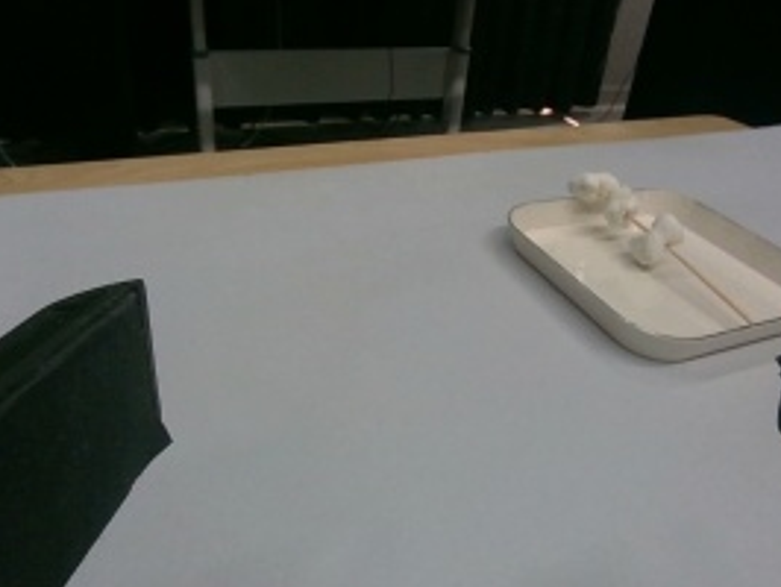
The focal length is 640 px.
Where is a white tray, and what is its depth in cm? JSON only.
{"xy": [679, 318], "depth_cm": 34.1}
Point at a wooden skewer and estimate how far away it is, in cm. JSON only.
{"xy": [709, 280], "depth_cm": 38.0}
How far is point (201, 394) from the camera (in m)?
0.27
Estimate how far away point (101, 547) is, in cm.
20.3
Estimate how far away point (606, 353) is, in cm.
31.4
